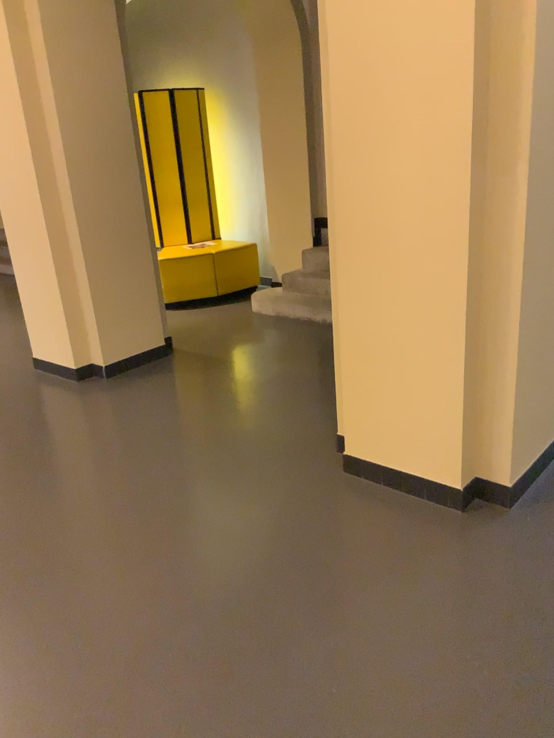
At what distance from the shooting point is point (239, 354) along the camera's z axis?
4387mm

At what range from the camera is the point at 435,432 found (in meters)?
2.35

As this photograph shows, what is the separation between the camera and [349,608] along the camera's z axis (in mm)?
1933

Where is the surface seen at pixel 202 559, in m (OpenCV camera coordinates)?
(-0.27, 0.72, 2.22)

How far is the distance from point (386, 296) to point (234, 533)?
3.53ft

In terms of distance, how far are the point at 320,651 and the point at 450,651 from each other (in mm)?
366

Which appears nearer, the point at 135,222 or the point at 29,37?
the point at 29,37

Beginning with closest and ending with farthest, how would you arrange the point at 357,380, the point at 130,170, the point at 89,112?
the point at 357,380, the point at 89,112, the point at 130,170

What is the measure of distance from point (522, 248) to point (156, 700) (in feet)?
5.82

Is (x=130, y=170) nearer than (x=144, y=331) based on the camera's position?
Yes

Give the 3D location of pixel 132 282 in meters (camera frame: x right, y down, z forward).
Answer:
(-0.97, -0.53, 4.16)

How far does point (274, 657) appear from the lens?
177 centimetres

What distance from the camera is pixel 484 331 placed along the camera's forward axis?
220cm

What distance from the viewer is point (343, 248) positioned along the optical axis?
235cm

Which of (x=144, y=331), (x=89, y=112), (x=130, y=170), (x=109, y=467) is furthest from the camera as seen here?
(x=144, y=331)

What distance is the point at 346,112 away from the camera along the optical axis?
218 centimetres

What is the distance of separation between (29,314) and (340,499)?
9.02ft

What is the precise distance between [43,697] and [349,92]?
2119 millimetres

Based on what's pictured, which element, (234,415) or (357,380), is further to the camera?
(234,415)

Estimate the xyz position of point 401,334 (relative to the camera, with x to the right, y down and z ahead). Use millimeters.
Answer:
(474, -100, 2328)

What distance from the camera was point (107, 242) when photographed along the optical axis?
3984 mm

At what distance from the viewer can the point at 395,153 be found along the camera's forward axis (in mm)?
2115

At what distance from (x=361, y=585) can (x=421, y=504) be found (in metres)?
0.54
